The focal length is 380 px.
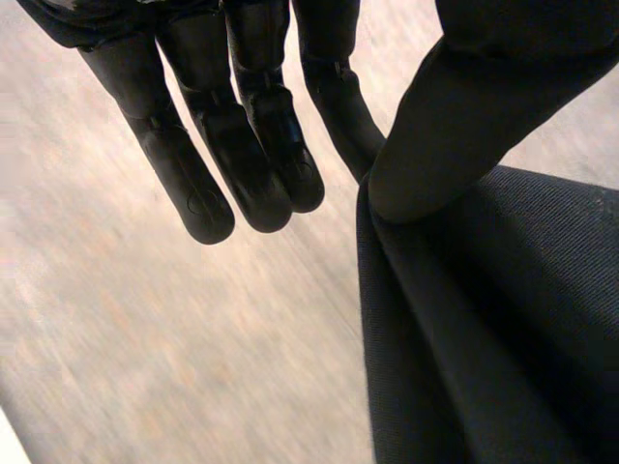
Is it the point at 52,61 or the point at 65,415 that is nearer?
the point at 65,415

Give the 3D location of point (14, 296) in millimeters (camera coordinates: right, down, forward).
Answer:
(-534, 110, 679)

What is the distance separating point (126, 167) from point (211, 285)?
0.303 meters

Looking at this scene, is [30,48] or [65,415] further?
[30,48]

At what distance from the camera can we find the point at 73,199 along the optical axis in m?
0.740

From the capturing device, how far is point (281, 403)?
69.0 centimetres

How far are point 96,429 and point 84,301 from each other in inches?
8.76

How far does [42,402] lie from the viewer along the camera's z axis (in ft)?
2.100

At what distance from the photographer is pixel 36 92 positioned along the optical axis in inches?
31.08

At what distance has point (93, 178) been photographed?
0.757 m

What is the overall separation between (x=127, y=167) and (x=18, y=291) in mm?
300

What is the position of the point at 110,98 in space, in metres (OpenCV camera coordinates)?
(-0.428, -0.295, 0.808)

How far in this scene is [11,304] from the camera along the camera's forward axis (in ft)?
2.214

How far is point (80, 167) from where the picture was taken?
0.760 metres

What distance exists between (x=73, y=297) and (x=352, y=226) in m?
0.553

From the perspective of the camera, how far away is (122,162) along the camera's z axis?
2.538 feet

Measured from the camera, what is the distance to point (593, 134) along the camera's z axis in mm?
966

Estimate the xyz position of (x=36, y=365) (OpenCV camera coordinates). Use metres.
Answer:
(-0.477, 0.227, 0.654)

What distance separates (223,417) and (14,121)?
0.721m

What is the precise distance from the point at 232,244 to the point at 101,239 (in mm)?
250
